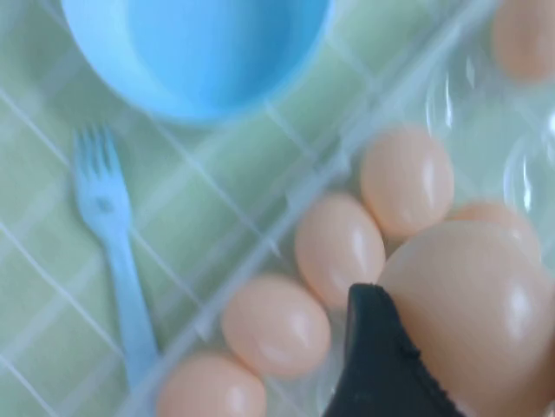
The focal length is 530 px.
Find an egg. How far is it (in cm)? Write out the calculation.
Position in the image: (274, 323)
Endpoints: (239, 290), (316, 367)
Apparent size = sqrt((316 - 239)^2 + (367 - 290)^2) = 109 px
True size: about 5.0 cm
Depth = focal length * true size / apparent size = 530 * 5.0 / 109 = 24.3 cm
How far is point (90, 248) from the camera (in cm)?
29.5
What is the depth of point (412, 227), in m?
0.24
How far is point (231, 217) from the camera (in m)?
0.29
